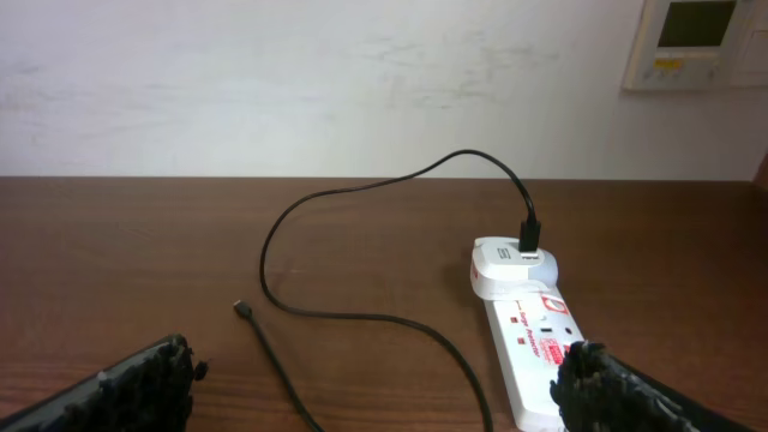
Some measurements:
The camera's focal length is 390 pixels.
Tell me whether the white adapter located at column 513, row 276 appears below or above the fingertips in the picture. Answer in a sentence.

The white adapter located at column 513, row 276 appears above the fingertips in the picture.

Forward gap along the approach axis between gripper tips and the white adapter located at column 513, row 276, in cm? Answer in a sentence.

Counting only the direction the gripper points, the white adapter located at column 513, row 276 is ahead of the jaw tips by 19.7 cm.

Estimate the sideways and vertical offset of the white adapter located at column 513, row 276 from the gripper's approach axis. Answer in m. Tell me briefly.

Move the gripper 0.107 m right and 0.107 m down.

